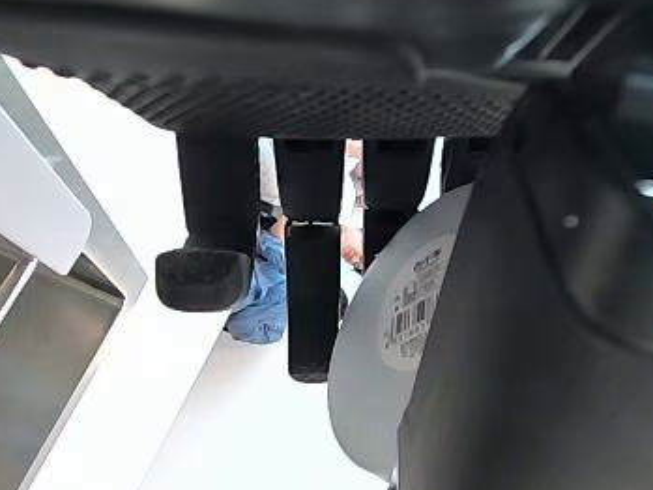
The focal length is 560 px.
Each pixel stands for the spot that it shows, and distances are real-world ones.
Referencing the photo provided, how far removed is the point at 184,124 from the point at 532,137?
58 millimetres

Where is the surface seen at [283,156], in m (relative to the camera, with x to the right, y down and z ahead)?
(-0.011, -0.022, 0.142)

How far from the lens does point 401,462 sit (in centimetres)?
7.3

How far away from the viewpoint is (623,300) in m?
0.044

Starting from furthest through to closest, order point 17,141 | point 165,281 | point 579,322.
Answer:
point 17,141 → point 165,281 → point 579,322

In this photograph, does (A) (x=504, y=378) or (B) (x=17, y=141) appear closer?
(A) (x=504, y=378)

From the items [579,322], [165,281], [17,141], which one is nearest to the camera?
[579,322]

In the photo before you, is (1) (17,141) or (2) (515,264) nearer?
(2) (515,264)

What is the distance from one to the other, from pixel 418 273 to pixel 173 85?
56mm

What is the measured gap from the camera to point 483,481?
5.5 cm

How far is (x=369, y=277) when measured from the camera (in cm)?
11.9

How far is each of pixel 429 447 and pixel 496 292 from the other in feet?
0.073

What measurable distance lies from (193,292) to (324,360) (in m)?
0.049

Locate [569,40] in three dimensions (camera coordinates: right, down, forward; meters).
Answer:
(0.021, -0.018, 0.049)

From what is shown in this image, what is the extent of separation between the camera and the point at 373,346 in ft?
0.377

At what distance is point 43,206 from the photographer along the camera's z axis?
22.9 cm

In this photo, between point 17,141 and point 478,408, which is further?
point 17,141

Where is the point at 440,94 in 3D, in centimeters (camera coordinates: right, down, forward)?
(1.5, -2.0, 7.5)

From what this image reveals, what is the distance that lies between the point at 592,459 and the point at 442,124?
0.174ft

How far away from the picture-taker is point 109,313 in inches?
15.44

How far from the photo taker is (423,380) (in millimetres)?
69

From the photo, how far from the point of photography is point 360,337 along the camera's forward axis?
118mm
